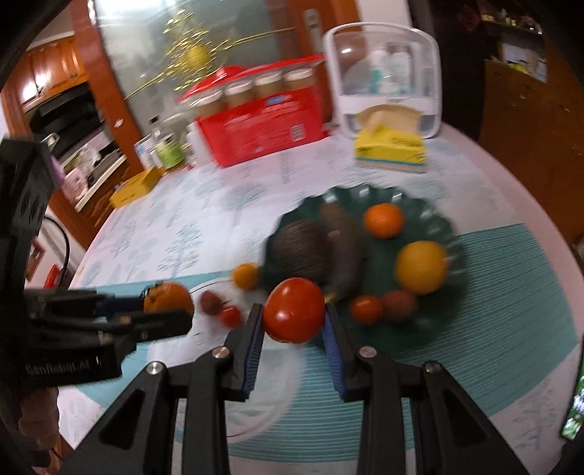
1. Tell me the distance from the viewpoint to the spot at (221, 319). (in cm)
22.5 cm
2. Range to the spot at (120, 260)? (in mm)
377 mm
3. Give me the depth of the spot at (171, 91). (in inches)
19.8 in
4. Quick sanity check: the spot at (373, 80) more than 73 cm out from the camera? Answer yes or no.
no
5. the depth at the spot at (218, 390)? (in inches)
2.4 in
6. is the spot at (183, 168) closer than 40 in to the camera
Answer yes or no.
yes
